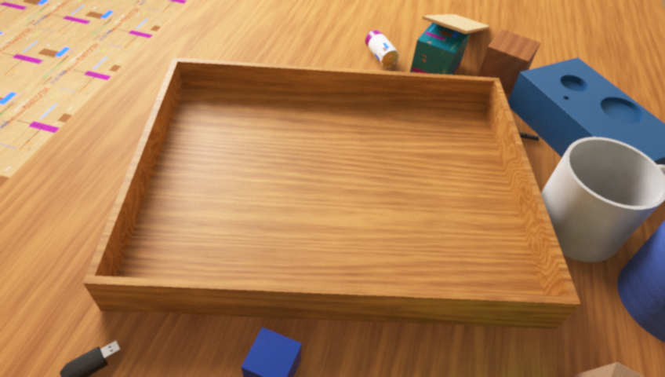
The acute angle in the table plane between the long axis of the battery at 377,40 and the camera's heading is 27°.
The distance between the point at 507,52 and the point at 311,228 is 33.8 centimetres.
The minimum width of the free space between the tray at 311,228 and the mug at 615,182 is 1.0 centimetres.
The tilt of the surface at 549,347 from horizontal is 0°.
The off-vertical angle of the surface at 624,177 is 0°.
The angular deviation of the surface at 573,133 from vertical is 0°.
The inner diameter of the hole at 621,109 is 4.5 centimetres.
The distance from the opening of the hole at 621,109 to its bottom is 0.6 centimetres.
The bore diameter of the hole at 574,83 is 3.1 centimetres.
